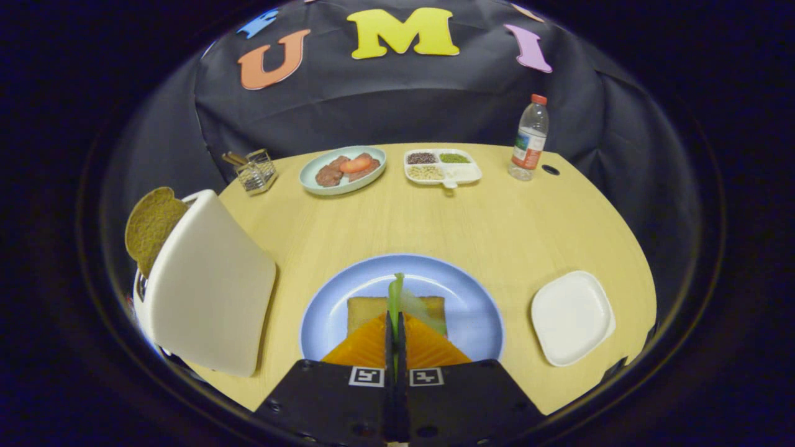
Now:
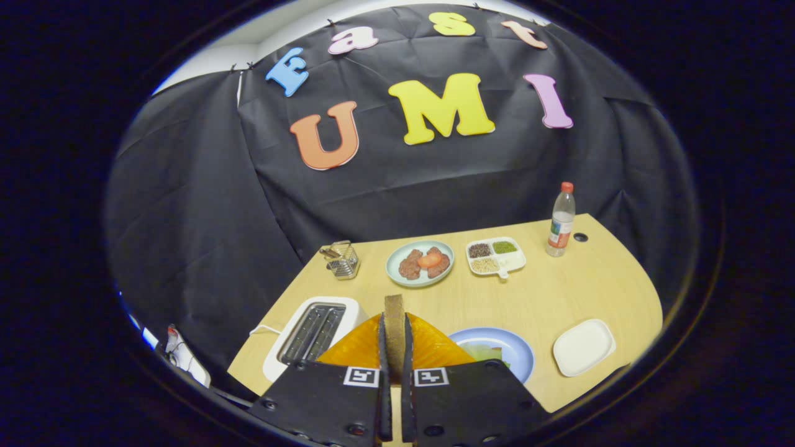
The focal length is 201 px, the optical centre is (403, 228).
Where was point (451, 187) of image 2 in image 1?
[398, 99]
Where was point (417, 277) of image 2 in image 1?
[336, 184]
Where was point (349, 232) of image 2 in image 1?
[277, 147]
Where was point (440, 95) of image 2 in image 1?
[402, 21]
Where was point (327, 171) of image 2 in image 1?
[262, 89]
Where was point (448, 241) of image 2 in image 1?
[384, 148]
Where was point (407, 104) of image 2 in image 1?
[363, 25]
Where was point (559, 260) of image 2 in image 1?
[526, 185]
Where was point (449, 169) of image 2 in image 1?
[398, 81]
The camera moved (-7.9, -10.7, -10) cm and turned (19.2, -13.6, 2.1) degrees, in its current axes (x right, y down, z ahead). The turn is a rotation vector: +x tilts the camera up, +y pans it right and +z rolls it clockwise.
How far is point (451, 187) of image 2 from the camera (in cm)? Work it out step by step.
Match in image 1: (398, 99)
Lens distortion: too large to triangulate
Estimated depth ≈ 75.2 cm
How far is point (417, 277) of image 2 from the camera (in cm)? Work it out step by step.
Match in image 1: (336, 184)
Lens distortion: too large to triangulate
Estimated depth ≈ 51.3 cm
